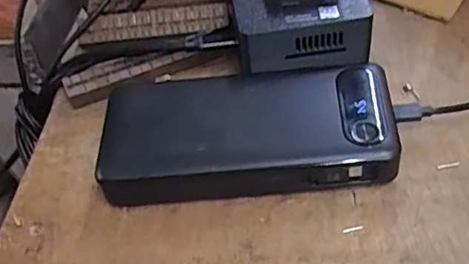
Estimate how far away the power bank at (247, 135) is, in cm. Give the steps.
Endpoints: (98, 148), (397, 123)
Real size ~ 16.1 cm
Apparent size = sqrt((397 - 98)**2 + (148 - 123)**2) = 300 px
Focal length ~ 590 px
Distance = focal length * real size / apparent size = 590 * 16.1 / 300 = 31.7 cm
